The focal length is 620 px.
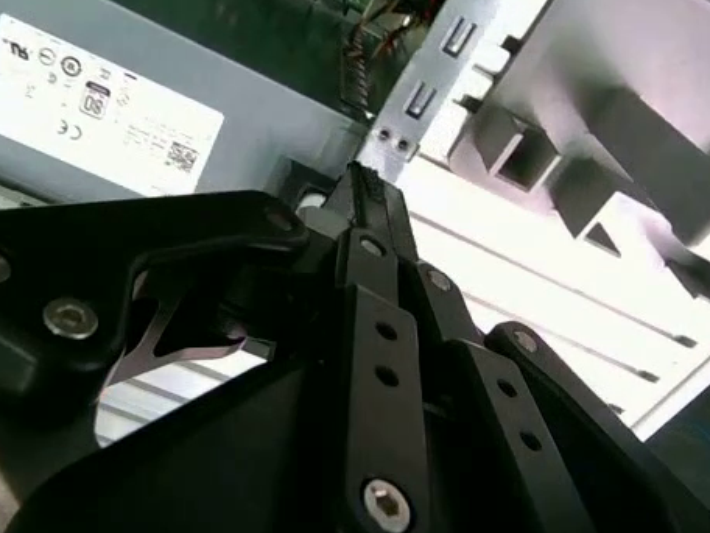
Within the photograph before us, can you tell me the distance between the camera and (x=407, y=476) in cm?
7.2

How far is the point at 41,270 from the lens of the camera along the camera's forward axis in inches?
3.09

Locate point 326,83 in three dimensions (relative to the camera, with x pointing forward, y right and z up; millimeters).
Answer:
(227, -11, 68)

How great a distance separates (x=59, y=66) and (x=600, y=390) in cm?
44.9

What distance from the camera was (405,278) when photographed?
0.428ft

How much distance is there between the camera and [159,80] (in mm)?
201

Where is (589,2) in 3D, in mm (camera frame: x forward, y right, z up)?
(330, 125, 141)

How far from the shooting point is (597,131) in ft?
1.198

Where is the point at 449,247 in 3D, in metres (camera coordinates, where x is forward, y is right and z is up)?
(0.423, 0.063, 0.014)

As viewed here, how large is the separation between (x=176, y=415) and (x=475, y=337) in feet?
0.204

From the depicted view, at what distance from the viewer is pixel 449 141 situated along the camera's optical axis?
14.91 inches

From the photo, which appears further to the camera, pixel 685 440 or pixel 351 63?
pixel 685 440

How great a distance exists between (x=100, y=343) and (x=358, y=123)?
0.495 feet

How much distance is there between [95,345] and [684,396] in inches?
20.74

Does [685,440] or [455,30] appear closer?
[455,30]

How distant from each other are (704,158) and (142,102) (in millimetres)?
237

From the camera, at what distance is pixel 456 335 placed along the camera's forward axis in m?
0.114

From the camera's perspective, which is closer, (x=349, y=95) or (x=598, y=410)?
(x=598, y=410)

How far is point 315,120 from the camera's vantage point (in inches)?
8.22

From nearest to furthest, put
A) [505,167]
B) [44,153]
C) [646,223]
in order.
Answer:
[44,153] < [505,167] < [646,223]

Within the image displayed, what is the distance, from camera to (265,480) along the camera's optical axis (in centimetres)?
7.1

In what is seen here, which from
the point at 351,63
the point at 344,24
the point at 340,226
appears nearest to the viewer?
the point at 340,226

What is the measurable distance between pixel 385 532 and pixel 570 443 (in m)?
0.055
